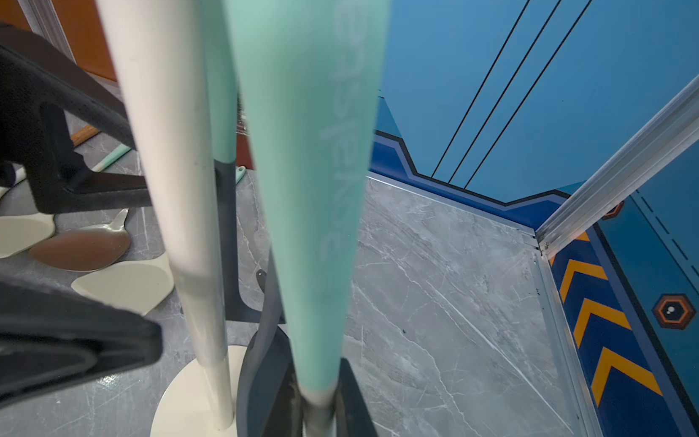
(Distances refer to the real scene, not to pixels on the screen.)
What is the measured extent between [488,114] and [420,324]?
36.9 centimetres

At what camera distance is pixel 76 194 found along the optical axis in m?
0.109

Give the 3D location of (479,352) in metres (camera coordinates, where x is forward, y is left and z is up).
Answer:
(0.428, -0.180, -0.176)

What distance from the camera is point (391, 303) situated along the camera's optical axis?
1.441ft

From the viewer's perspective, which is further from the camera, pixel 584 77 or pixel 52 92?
pixel 584 77

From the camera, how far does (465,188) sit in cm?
65.1

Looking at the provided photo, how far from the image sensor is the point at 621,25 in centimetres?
43.1

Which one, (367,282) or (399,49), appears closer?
(367,282)

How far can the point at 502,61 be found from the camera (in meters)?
0.483

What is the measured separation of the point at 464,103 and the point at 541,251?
33.6cm

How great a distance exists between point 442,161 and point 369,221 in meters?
0.213

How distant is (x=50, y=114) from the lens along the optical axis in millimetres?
93

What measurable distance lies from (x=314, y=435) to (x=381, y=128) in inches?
22.46

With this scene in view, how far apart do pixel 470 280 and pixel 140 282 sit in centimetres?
49.9

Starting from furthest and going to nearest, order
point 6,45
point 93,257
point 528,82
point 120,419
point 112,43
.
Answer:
point 528,82, point 93,257, point 120,419, point 6,45, point 112,43

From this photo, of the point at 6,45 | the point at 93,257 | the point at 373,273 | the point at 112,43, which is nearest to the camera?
the point at 112,43

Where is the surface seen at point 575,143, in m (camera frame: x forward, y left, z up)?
(0.546, -0.394, 0.124)

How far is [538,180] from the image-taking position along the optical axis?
60.4 centimetres

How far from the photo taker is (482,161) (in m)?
0.603

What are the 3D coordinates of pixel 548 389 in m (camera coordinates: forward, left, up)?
(0.420, -0.264, -0.214)

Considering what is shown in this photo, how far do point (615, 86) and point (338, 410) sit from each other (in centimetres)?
62.1

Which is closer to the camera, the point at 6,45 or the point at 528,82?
the point at 6,45

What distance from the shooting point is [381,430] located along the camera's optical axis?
1.093 ft
